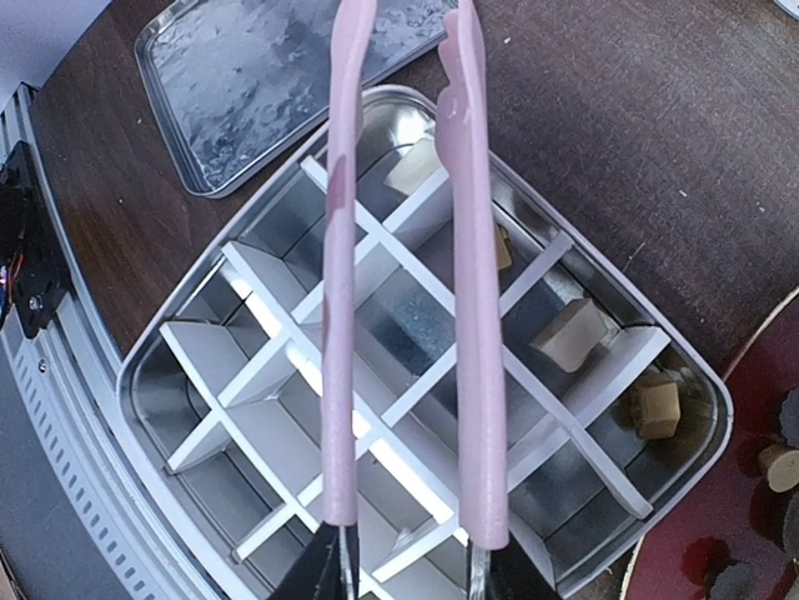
Query: Distance of the silver divided tray at pixel (220, 381) from the lens? Report lengths in millimetres. Tell me briefly.
Result: Around 158 mm.
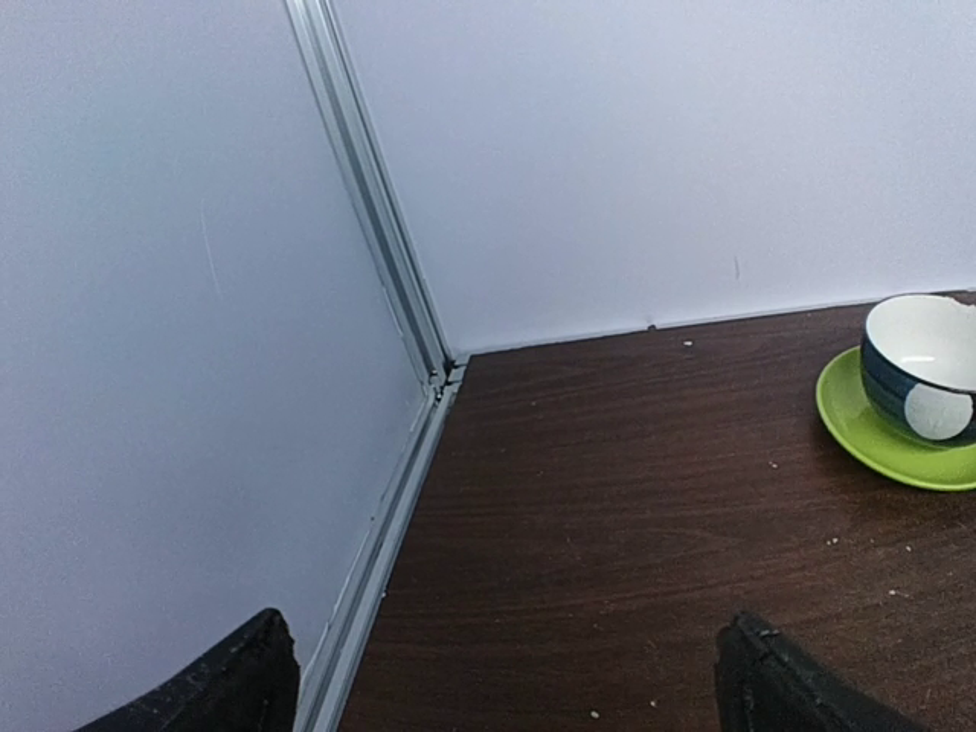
Query: Distance of the plate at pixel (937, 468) from the lens? Report lengths in millimetres. Tell me briefly.
Result: Around 221 mm.
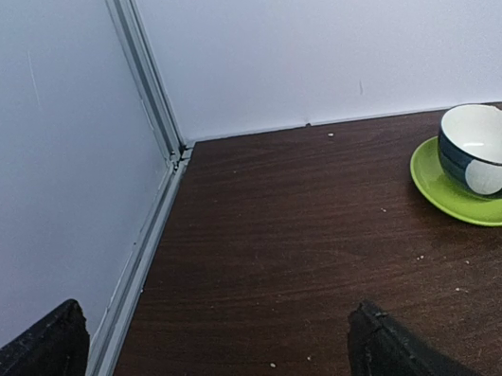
Query: Distance of the plate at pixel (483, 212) from the lens? Report lengths in millimetres. Tell me briefly.
Result: Around 221 mm.
